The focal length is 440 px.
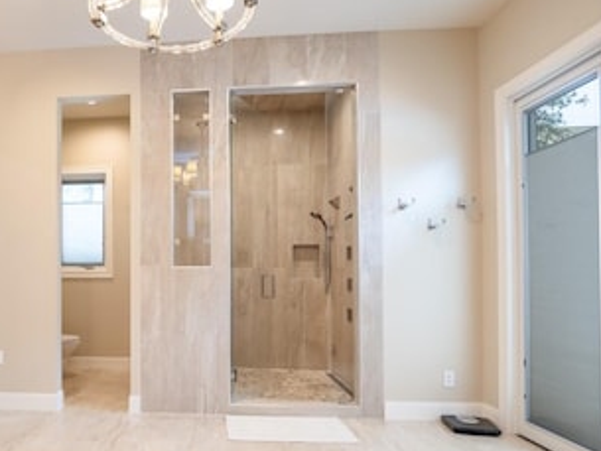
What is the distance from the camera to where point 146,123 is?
324 centimetres

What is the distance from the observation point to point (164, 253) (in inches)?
125

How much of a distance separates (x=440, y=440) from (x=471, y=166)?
1.88 m

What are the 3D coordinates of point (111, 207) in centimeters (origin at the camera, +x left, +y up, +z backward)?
(214, 20, -462)

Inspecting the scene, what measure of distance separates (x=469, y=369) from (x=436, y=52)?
7.46ft

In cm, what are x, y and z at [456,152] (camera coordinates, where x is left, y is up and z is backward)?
(-100, 49, -362)

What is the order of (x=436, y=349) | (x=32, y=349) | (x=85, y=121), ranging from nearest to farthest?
(x=32, y=349), (x=436, y=349), (x=85, y=121)

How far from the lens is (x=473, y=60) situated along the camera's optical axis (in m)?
3.71

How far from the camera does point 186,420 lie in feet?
9.63

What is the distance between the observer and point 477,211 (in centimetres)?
357

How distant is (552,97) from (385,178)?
1.00 m

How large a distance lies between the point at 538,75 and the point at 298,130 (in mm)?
2337

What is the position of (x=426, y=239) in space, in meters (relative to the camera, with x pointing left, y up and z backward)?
(-0.81, -0.12, -3.52)

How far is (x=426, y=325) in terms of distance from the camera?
11.4ft

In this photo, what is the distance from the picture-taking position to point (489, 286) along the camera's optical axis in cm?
346

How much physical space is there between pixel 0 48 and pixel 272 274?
3.24 m

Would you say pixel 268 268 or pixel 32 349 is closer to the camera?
pixel 32 349

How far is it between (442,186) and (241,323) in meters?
2.33

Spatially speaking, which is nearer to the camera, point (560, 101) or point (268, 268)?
point (560, 101)

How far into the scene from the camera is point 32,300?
2925 mm

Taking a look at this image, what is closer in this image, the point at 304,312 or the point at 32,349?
the point at 32,349

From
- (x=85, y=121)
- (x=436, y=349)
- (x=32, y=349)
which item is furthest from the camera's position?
(x=85, y=121)

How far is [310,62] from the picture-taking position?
349cm
